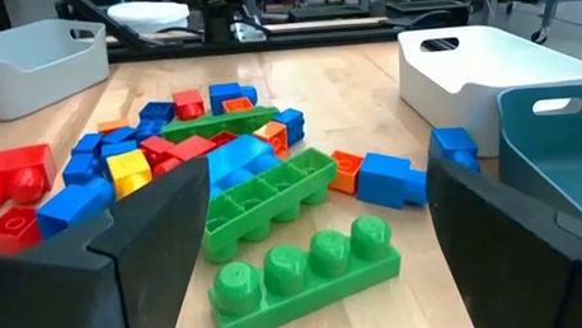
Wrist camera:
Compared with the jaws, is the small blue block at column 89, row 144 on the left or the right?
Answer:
Left.
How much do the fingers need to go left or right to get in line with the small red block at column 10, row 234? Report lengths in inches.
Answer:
8.4 inches left.
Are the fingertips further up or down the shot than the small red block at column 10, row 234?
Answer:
Up.
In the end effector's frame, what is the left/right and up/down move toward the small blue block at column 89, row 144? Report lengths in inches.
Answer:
7.8 inches left / 4.8 inches down.
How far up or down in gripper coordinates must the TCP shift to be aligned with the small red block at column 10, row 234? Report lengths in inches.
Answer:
5.7 inches down.
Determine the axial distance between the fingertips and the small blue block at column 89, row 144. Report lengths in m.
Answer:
0.264 metres.
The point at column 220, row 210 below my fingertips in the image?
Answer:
Yes.
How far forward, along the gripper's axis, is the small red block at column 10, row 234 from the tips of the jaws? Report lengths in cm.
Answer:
15.6 centimetres.
